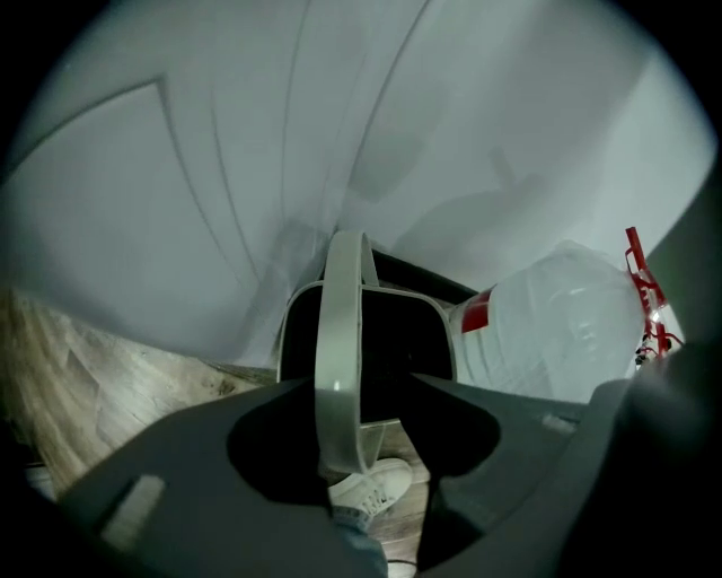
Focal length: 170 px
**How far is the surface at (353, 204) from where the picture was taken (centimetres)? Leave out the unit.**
30.1

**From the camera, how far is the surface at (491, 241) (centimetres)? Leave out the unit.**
31.2

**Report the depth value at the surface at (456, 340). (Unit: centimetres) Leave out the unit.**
28.2

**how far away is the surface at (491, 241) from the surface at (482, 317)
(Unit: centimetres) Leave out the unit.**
18.7

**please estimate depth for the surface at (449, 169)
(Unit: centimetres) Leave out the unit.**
21.6

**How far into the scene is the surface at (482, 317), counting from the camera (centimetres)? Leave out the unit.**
24.4

